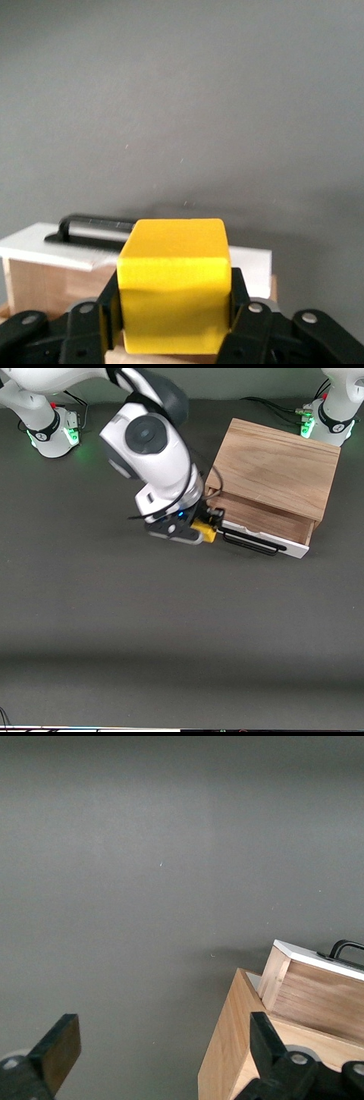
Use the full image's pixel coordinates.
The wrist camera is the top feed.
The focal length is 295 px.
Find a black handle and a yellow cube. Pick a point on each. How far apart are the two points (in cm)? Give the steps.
Black handle: at (98, 225), depth: about 35.8 cm
Yellow cube: at (174, 284), depth: about 12.6 cm
Difference across the image: about 10.6 cm
Depth difference = 35.8 - 12.6 = 23.2 cm
Distance = sqrt(difference across the image^2 + depth difference^2) = sqrt(10.6^2 + 23.2^2) = 25.5 cm
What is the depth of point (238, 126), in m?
0.414
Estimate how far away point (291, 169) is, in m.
0.411
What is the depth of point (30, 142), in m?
0.499
